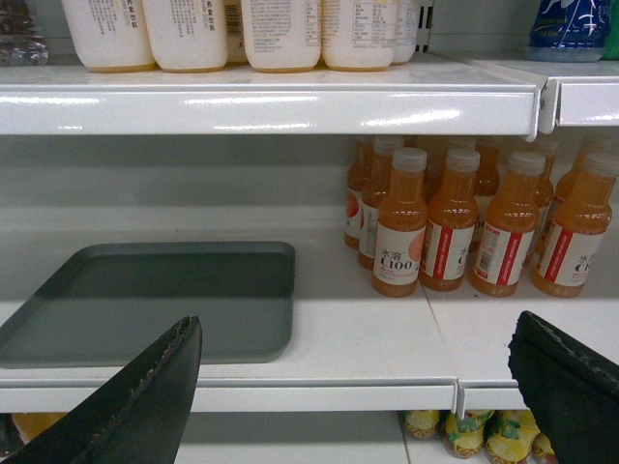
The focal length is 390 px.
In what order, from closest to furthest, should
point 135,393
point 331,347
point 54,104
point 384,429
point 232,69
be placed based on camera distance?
point 135,393 → point 54,104 → point 232,69 → point 331,347 → point 384,429

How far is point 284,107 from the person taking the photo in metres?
0.268

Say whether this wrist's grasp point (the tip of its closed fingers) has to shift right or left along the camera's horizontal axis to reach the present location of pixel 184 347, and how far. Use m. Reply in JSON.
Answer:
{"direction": "left", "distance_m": 0.039}

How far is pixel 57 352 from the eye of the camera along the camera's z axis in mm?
435

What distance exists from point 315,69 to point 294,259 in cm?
30.7

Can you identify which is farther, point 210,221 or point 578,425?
point 210,221

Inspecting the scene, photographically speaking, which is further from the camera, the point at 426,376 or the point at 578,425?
the point at 426,376

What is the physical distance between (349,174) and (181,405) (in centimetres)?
53.1

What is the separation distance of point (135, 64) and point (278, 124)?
0.154 metres

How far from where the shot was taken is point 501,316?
1.630 ft

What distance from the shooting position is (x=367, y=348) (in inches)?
17.47

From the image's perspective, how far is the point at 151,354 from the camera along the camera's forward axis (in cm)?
8.1

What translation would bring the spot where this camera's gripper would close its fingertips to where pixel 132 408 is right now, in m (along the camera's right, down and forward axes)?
(-0.042, 0.008, -0.032)

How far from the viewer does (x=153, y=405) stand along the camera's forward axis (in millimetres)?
76

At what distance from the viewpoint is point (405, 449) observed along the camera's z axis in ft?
2.066

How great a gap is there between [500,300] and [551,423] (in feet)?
1.589

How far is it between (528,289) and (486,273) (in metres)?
0.078

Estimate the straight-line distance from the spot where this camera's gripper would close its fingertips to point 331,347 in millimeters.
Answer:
358

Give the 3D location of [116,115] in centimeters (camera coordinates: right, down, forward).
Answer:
(-13.3, -8.2, 25.8)

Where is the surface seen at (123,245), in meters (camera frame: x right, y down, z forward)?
(-0.311, 0.011, 0.627)

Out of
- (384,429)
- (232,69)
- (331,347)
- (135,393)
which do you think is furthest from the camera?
(384,429)

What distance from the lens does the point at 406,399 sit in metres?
0.404

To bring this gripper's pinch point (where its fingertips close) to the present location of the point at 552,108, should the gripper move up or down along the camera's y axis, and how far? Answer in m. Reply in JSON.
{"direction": "up", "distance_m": 0.112}

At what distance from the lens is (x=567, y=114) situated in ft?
0.872

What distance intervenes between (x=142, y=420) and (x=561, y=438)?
0.086m

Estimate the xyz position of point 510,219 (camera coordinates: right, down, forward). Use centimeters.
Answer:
(24.4, -2.3, 48.1)
